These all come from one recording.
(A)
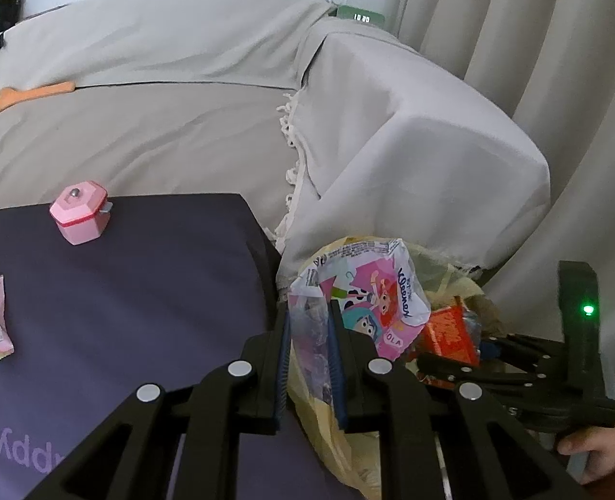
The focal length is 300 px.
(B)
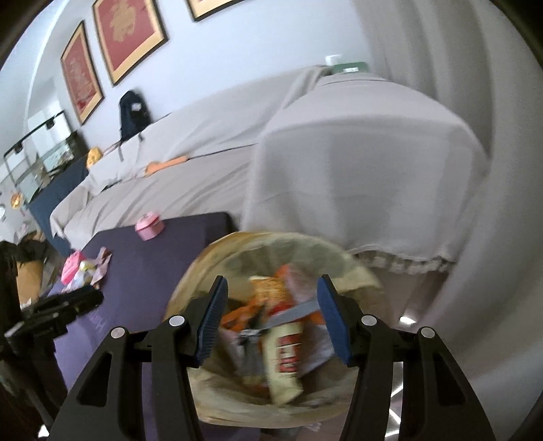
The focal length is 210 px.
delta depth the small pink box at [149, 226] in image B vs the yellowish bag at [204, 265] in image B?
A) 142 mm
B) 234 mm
A
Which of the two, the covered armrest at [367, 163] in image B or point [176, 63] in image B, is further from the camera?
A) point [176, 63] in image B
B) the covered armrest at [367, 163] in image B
A
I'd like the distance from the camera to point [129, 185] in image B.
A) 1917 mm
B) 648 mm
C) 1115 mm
C
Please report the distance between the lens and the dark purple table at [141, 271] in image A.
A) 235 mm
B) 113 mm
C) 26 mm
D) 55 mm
A
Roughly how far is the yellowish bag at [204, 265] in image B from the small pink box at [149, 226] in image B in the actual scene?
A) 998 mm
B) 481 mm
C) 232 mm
C
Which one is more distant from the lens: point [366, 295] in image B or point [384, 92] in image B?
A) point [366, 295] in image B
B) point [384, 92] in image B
B
